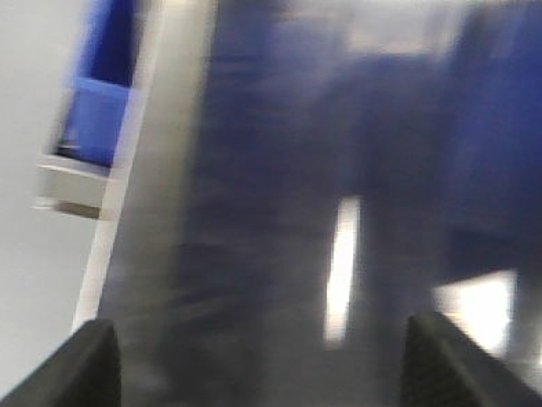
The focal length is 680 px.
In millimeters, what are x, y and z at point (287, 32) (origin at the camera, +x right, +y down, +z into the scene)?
(12, -119, 474)

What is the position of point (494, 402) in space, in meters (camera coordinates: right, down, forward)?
(0.029, 0.026, 0.089)

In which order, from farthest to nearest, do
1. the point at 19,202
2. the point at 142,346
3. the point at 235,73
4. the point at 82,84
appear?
the point at 19,202, the point at 82,84, the point at 235,73, the point at 142,346

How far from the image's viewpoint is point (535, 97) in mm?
481

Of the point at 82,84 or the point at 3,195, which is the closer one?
the point at 82,84

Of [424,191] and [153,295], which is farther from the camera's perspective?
[424,191]

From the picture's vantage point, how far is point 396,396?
320 millimetres

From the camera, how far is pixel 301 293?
0.34 m

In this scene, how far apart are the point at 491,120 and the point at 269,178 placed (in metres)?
0.17

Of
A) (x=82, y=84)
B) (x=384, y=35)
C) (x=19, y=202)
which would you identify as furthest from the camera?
(x=19, y=202)

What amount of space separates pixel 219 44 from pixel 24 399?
0.39 metres

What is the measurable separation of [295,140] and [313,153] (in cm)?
1.4

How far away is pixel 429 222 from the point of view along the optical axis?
1.283 feet

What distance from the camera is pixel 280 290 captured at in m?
0.34

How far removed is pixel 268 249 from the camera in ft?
1.17

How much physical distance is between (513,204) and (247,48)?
0.646ft

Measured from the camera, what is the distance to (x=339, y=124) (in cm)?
42.8

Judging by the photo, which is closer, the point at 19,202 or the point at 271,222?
the point at 271,222

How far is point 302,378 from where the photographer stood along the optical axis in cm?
31.6

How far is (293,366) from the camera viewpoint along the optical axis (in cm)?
31.9

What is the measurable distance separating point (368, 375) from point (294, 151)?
14.4 centimetres

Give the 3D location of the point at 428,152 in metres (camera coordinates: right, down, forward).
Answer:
(0.098, -0.032, 0.426)

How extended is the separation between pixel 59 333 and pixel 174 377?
87.1 cm
